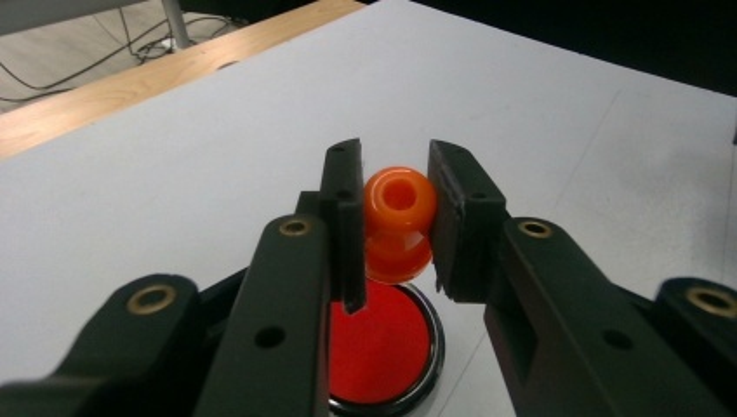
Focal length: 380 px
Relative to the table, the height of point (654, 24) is 2.3 centimetres.
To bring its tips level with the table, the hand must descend 9.0 centimetres.
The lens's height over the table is 16.4 centimetres.
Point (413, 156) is 0.0 centimetres above the table.
